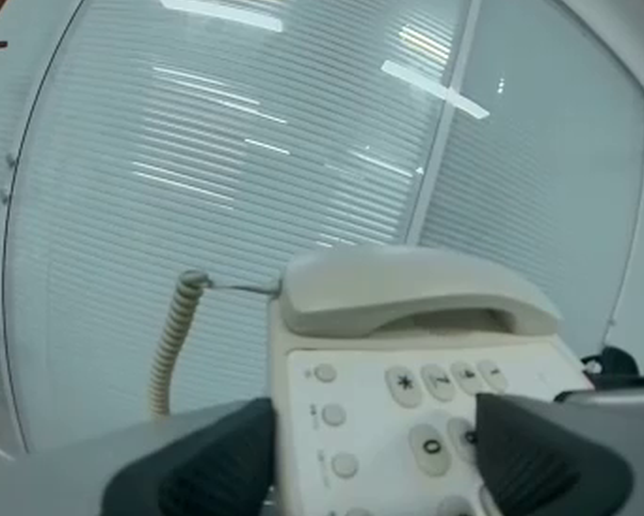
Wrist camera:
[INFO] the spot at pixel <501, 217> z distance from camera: 72.6 centimeters
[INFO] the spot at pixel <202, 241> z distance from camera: 62.9 centimeters
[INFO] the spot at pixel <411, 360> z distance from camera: 10.2 centimeters
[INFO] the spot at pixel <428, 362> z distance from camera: 10.2 centimeters
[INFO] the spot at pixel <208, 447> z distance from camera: 5.6 centimeters
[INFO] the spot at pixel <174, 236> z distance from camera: 61.5 centimeters
